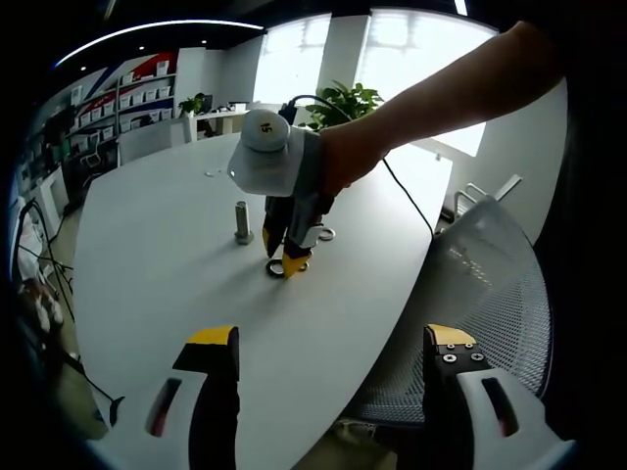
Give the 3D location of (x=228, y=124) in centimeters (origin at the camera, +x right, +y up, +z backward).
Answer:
(-159.5, 193.2, -283.0)

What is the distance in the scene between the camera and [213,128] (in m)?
2.841

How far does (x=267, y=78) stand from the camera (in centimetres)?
312.1

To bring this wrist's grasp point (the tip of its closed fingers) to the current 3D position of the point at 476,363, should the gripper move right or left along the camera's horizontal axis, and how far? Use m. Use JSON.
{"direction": "right", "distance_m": 0.063}

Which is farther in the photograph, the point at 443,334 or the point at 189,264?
the point at 189,264

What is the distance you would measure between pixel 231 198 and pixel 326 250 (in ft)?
0.866

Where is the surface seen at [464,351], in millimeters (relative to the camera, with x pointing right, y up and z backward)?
(67, -53, -71)

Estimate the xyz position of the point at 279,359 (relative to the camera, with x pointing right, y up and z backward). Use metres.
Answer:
(-0.047, -0.128, -0.192)

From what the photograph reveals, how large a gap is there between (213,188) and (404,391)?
22.33 inches

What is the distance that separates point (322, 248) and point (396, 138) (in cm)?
21.6

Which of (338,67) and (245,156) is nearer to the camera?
(245,156)

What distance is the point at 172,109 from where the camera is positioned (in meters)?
3.102

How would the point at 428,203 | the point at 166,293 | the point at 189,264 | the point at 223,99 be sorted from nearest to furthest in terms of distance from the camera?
1. the point at 166,293
2. the point at 189,264
3. the point at 428,203
4. the point at 223,99

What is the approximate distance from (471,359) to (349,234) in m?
0.336

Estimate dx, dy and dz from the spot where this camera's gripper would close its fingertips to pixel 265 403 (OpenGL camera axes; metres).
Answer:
(-0.061, -0.101, -0.033)

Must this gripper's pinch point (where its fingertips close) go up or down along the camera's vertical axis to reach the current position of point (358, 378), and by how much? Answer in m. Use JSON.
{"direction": "down", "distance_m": 0.091}

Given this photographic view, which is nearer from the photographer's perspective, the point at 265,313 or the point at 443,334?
the point at 443,334

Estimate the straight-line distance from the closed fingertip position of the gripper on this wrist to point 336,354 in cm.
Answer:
11.5

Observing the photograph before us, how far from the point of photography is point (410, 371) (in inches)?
7.58

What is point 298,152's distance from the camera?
0.552 ft

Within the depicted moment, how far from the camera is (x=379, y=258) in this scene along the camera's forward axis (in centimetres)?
35.1

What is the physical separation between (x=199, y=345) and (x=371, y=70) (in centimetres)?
329.7

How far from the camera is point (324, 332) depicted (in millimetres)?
228

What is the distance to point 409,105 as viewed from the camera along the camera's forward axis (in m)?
0.160

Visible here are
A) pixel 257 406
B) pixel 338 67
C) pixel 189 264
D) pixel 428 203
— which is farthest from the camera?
pixel 338 67

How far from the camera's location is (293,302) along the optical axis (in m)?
0.255

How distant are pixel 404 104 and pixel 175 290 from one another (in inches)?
14.01
